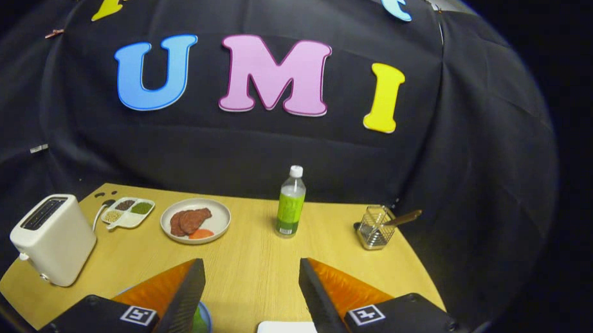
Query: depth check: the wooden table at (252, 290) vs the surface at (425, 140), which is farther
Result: surface at (425, 140)
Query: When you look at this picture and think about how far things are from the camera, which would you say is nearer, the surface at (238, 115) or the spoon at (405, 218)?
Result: spoon at (405, 218)
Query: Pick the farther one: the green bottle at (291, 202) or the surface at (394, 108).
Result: surface at (394, 108)
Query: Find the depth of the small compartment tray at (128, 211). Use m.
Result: 0.492
